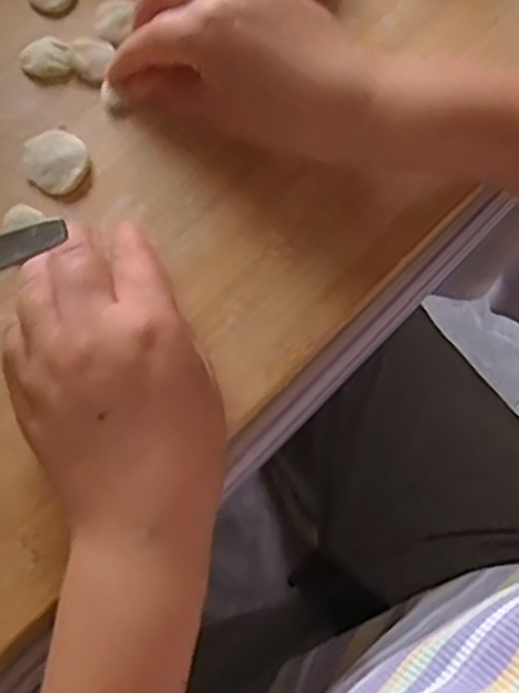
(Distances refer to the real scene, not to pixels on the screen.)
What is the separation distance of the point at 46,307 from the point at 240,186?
117 mm

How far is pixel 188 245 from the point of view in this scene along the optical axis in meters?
0.37

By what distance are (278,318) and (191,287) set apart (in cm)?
4.2

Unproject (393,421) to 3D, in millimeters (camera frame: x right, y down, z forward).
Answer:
(94, 53, 571)

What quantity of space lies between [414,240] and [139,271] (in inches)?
5.09

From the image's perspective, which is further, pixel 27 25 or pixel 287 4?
pixel 27 25

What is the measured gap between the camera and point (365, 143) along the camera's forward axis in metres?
0.34

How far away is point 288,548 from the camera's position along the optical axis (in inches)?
41.59

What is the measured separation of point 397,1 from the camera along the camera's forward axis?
0.42m

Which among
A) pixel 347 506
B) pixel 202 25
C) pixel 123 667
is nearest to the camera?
pixel 123 667

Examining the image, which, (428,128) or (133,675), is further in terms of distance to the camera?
(428,128)

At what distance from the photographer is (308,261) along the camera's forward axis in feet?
1.21

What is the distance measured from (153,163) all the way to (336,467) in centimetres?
27.9

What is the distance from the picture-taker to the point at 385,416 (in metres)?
0.57

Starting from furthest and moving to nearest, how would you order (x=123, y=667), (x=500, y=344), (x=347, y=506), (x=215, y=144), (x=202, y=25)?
(x=500, y=344)
(x=347, y=506)
(x=215, y=144)
(x=202, y=25)
(x=123, y=667)

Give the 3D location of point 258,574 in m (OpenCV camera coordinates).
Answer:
(-0.002, 0.290, 1.033)

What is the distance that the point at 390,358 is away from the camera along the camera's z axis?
59.7 cm

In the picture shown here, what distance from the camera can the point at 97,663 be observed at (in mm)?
279

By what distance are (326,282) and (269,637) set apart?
0.978 feet

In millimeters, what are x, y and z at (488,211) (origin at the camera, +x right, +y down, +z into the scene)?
(101, -60, 359)

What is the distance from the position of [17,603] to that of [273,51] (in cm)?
24.6

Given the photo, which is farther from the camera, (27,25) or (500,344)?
(500,344)

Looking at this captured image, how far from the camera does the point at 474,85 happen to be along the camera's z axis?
0.33 meters
